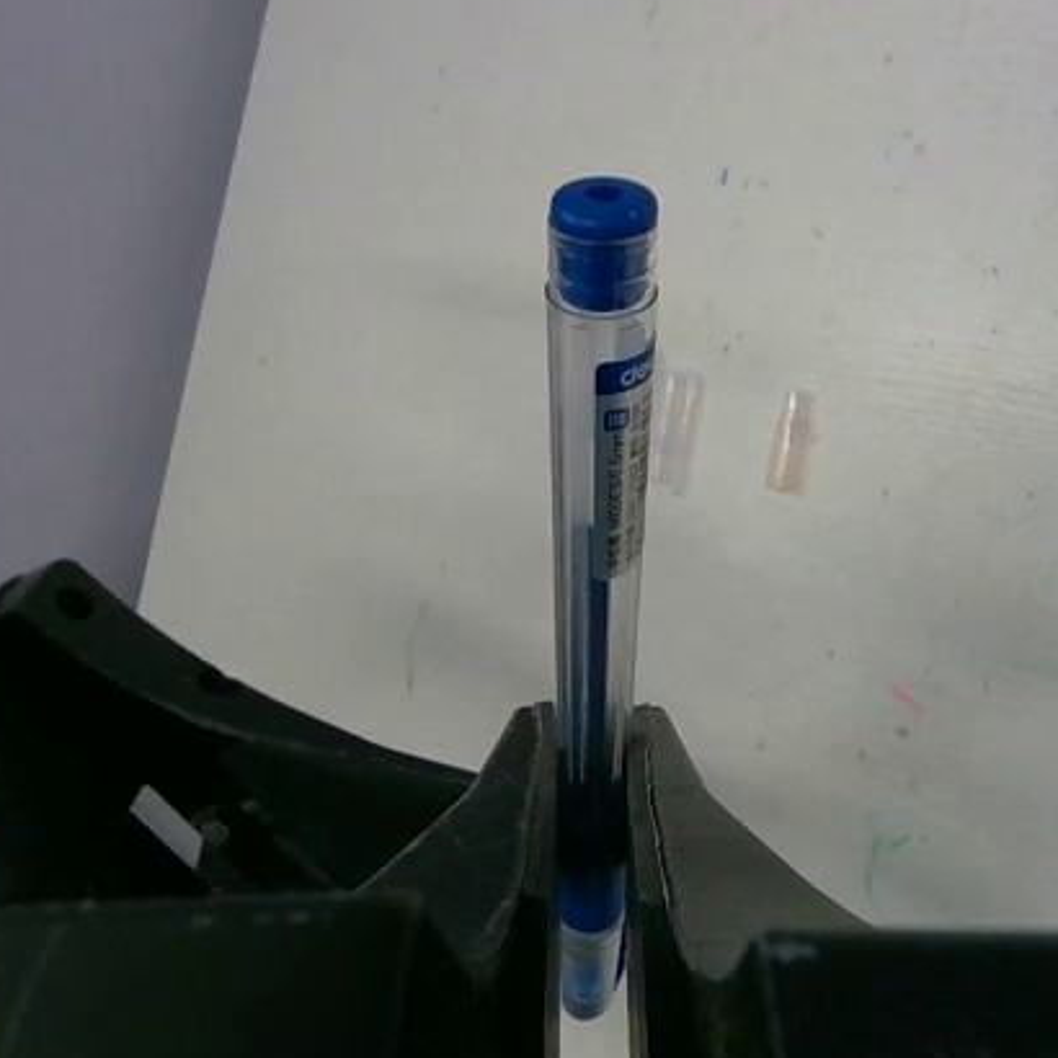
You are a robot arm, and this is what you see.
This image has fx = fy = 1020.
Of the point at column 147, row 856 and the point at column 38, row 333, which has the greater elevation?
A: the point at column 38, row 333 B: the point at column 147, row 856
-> B
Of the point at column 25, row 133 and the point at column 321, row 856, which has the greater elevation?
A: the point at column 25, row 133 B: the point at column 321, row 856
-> B
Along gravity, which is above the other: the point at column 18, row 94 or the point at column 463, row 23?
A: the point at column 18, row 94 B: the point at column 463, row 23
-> A
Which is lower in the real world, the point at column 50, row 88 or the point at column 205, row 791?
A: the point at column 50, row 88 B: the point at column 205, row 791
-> A
